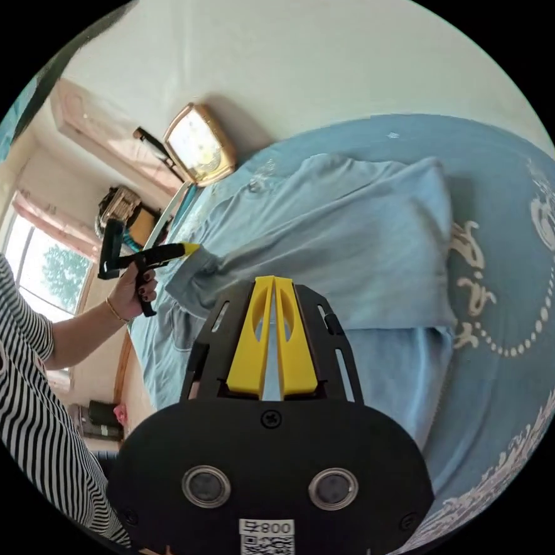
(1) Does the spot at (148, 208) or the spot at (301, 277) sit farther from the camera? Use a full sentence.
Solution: Between the spot at (148, 208) and the spot at (301, 277), the one lying at greater depth is the spot at (148, 208).
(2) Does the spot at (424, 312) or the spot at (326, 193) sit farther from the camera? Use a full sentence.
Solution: Between the spot at (424, 312) and the spot at (326, 193), the one lying at greater depth is the spot at (326, 193).
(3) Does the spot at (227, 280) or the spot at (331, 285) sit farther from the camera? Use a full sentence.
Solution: Between the spot at (227, 280) and the spot at (331, 285), the one lying at greater depth is the spot at (227, 280).
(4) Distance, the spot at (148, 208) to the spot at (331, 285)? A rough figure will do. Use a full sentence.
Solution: In the real scene, the spot at (148, 208) and the spot at (331, 285) are separated by 254 centimetres, point to point.
